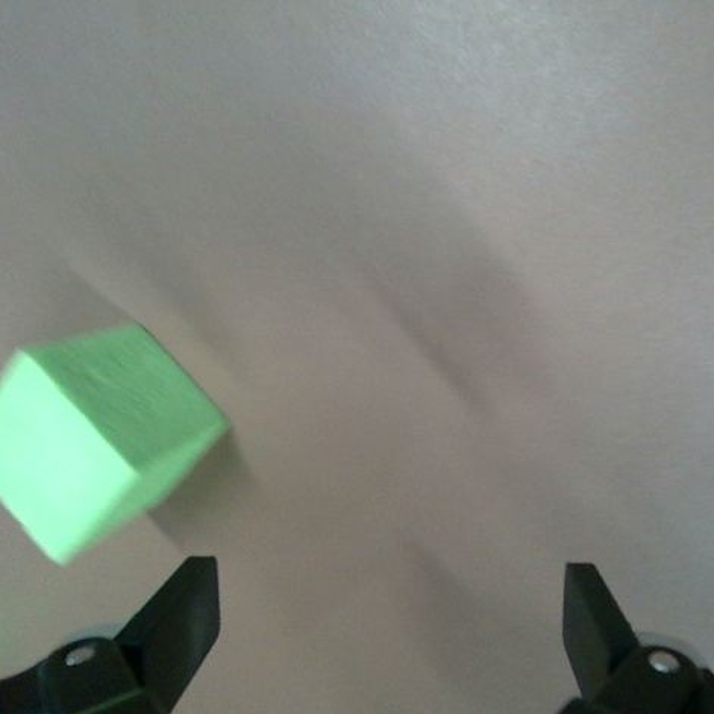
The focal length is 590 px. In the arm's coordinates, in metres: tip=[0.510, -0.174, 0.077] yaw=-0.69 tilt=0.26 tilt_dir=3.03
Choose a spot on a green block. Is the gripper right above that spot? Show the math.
Green block: at (90, 437)
Spot straight below the gripper: (448, 475)
Gap right in the picture ~ -0.119 m
Gap up in the picture ~ 0.030 m
Picture right, in the arm's axes = (cos(yaw), sin(yaw)) = (cos(-0.69), sin(-0.69)) = (0.771, -0.637)
Picture up, in the arm's axes = (-sin(yaw), cos(yaw)) = (0.637, 0.771)
Move = gap right * picture right + gap up * picture up = -0.119 * (0.771, -0.637) + 0.030 * (0.637, 0.771) = (-0.073, 0.099) m
New position = tip + move = (0.510, -0.174) + (-0.073, 0.099) = (0.437, -0.075) m
Length of the move = sqrt((-0.073)**2 + 0.099**2) = 0.123 m
Lined up (within 0.02 m)? 0.123 >= 0.02, so no
